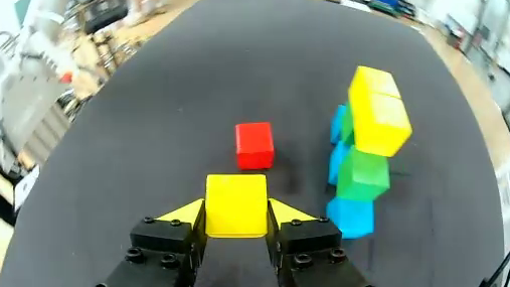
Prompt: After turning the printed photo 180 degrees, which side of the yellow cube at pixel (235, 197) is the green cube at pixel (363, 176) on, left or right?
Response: left

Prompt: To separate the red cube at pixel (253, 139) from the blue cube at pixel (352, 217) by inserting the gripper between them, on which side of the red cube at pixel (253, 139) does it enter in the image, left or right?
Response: right

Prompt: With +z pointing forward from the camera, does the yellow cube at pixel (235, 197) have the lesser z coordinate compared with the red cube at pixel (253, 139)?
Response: yes

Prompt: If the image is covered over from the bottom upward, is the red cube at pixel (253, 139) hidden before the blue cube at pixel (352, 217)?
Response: no

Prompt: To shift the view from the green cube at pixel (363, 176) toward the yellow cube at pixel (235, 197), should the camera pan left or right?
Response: left

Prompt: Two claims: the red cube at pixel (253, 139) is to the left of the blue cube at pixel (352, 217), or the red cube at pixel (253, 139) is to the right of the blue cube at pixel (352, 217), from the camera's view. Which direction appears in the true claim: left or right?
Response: left

